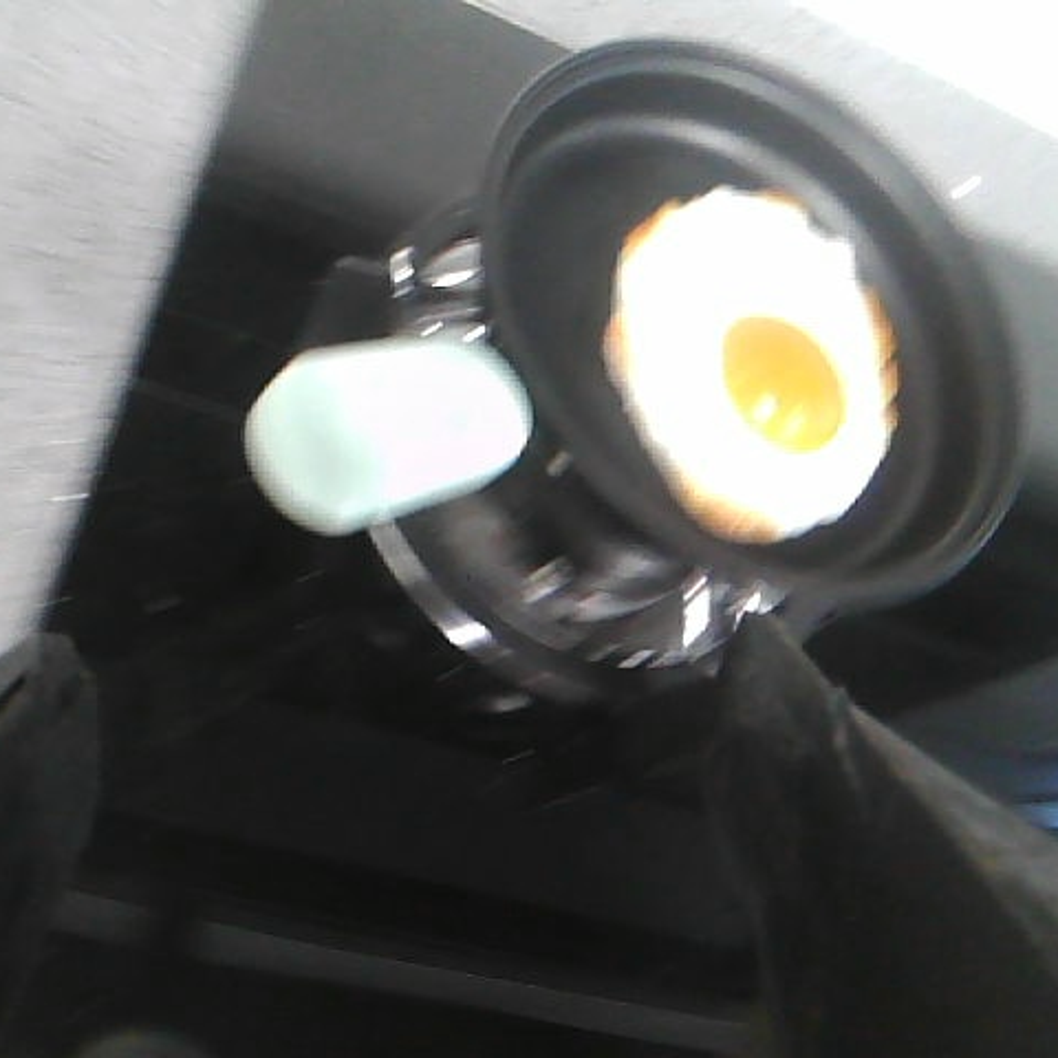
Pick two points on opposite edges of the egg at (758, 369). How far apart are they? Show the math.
Physical size ≈ 10.0 cm
Opposite edges: (686, 204), (825, 523)
Size in the image = √((825 − 686)² + (523 − 204)²) = 348 px
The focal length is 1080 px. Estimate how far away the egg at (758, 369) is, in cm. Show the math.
Distance = focal length × physical size ÷ size in the image = 1080 × 10.0 ÷ 348 = 31.0 cm
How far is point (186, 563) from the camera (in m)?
0.28
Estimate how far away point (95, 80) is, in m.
0.34
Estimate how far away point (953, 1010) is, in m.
0.07
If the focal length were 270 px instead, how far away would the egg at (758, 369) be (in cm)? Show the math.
Distance = focal length × physical size ÷ size in the image = 270 × 10.0 ÷ 348 = 7.8 cm
